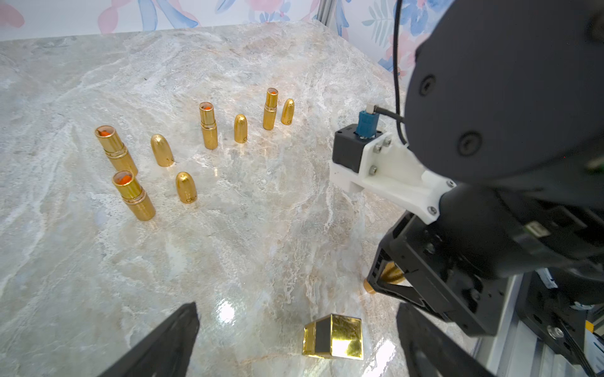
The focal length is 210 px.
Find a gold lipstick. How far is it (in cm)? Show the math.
Pixel: (135, 198)
Edge pixels: (117, 172), (150, 219)
Size in pixels = √((150 − 117)² + (219 − 172)²) = 57 px
Physical size ≈ 5.7 cm
Distance = focal length × physical size ÷ size in pixels = 210 × 5.7 ÷ 57 = 21.0 cm
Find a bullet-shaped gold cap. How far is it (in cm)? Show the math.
Pixel: (162, 152)
Edge pixels: (155, 134), (167, 166)
Size in pixels = √((167 − 155)² + (166 − 134)²) = 34 px
Physical size ≈ 3.9 cm
Distance = focal length × physical size ÷ size in pixels = 210 × 3.9 ÷ 34 = 24.1 cm
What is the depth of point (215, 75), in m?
0.397
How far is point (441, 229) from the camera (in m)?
0.136
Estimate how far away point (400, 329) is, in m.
0.093
